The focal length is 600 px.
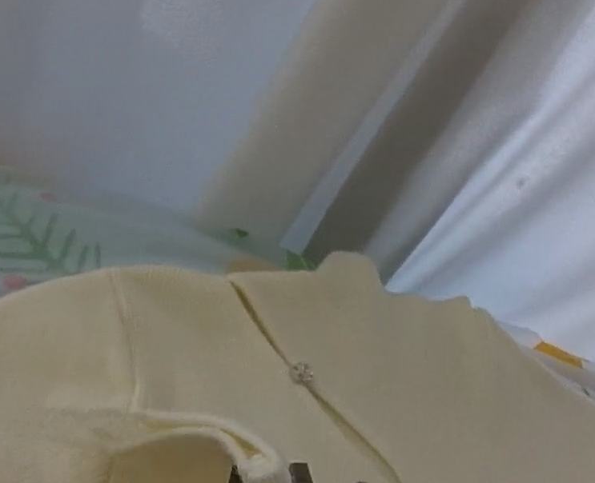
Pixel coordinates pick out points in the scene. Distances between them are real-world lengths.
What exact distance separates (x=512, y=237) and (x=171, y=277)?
0.238m

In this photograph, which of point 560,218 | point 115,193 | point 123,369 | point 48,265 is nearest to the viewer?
point 123,369

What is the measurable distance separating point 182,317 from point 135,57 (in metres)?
0.126

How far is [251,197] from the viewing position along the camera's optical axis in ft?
1.067

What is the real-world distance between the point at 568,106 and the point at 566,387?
170mm

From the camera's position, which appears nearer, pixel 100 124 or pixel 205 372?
pixel 205 372

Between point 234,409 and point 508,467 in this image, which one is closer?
point 234,409

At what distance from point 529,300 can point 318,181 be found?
0.200 metres

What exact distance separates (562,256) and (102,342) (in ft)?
1.061

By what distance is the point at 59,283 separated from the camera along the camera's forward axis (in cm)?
21.8

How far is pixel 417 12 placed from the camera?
0.879 feet

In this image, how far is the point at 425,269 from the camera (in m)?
0.388

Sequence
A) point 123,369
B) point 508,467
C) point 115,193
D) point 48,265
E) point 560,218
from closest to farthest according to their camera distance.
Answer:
point 123,369 < point 48,265 < point 508,467 < point 115,193 < point 560,218

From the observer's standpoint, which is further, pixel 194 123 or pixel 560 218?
pixel 560 218

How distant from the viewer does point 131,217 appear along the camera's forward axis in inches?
11.33

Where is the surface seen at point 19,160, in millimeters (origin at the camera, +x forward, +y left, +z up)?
(290, 144, 47)

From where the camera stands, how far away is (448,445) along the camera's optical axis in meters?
0.258

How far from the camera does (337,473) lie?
216mm

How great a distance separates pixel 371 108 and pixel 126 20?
0.131 meters

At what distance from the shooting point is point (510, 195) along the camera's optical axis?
0.359 metres

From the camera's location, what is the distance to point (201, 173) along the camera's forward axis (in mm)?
309

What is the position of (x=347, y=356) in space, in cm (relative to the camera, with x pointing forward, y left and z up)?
(26.9, -2.3, -5.2)

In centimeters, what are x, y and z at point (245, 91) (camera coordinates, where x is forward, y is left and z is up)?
(28.3, 2.4, 7.3)
